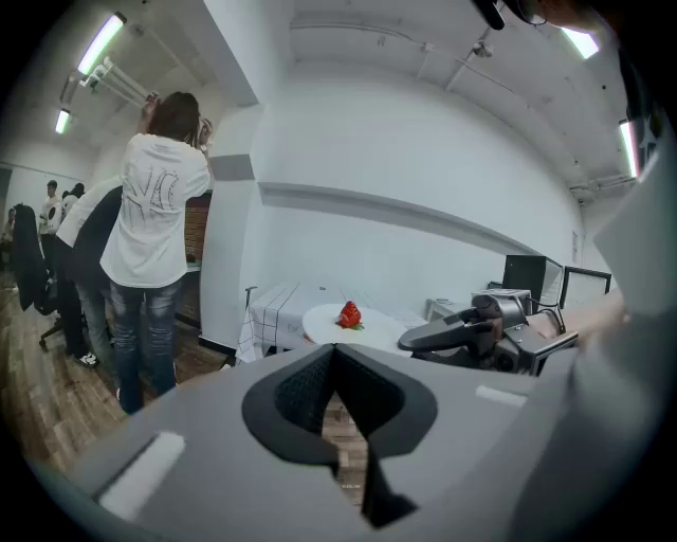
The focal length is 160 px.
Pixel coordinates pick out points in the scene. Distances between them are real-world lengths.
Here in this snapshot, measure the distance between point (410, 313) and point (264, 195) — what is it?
1.317 m

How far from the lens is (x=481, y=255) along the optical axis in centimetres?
116.4

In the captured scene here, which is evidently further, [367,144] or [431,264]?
[431,264]

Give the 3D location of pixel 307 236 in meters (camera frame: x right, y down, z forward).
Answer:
(-0.235, -0.247, 1.167)

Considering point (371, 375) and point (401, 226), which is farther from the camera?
point (401, 226)

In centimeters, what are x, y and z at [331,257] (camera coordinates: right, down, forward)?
(-5.3, -8.7, 117.9)

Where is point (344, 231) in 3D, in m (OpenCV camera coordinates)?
(0.042, -0.284, 1.161)

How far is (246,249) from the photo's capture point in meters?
1.048

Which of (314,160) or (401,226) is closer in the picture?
(314,160)

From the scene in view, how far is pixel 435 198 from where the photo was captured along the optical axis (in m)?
0.989

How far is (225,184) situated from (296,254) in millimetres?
775

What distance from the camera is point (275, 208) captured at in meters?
1.149

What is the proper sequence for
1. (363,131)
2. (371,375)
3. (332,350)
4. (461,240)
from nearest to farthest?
(371,375)
(332,350)
(363,131)
(461,240)

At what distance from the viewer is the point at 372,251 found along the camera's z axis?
3.846 feet

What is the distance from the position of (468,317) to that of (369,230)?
1067mm

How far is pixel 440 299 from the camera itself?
119.9 cm

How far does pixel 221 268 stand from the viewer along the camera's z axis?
1016mm

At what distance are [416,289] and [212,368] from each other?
1.663 meters

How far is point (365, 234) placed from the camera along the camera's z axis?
1.162 metres

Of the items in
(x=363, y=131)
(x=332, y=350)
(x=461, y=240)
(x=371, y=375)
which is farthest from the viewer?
(x=461, y=240)

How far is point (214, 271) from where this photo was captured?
1019 mm

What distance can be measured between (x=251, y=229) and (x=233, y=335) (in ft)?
2.700

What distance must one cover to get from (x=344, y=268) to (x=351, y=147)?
882mm
